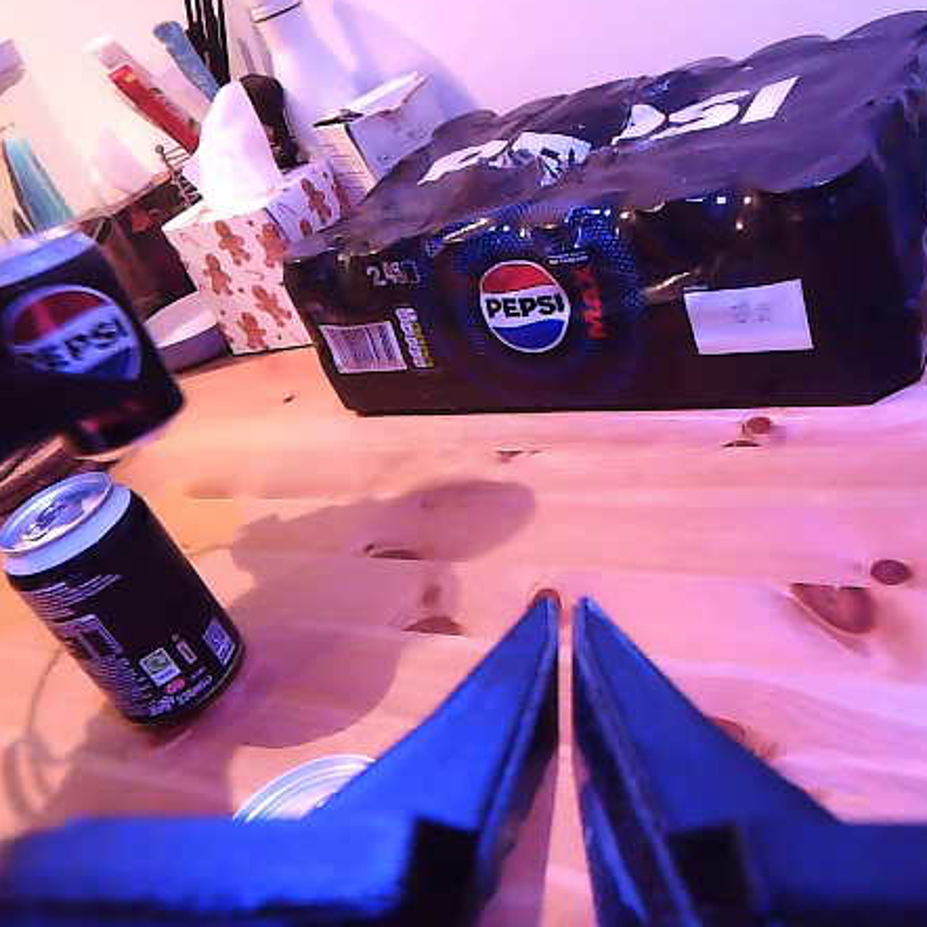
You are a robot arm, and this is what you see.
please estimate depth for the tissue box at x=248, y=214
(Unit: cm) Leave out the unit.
73.8
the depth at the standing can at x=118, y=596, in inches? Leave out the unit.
16.7
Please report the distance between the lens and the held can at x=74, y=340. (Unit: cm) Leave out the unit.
47.3
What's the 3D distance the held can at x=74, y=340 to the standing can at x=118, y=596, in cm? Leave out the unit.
13.5
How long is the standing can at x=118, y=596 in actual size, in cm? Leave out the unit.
12.8
